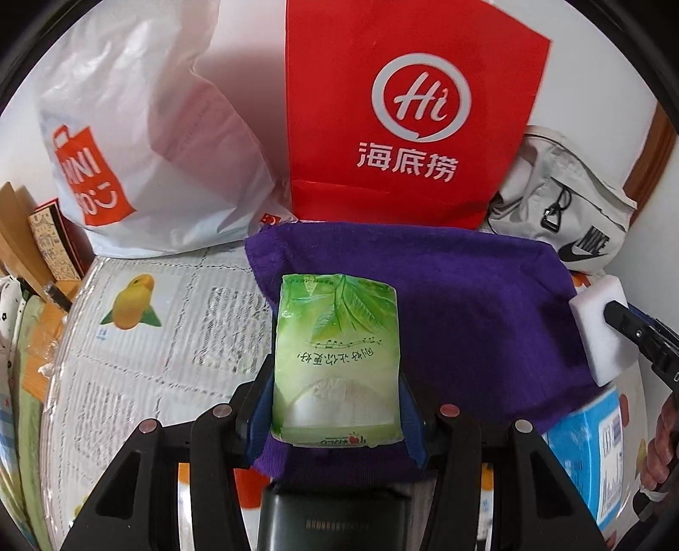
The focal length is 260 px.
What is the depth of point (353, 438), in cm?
9.0
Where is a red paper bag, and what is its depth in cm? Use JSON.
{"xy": [408, 110], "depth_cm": 17.1}
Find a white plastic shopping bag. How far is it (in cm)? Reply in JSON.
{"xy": [140, 140], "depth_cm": 10.9}
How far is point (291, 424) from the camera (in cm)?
8.8
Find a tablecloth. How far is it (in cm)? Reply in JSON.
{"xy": [149, 339], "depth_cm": 19.0}
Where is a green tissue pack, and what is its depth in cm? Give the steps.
Location: (335, 360)
Edge pixels: (275, 361), (399, 361)
Apparent span = 399 - 275 = 124 px
Physical span ~ 5.1 cm
Depth = focal length * physical span / apparent span = 260 * 5.1 / 124 = 10.7 cm
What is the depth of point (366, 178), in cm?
23.5
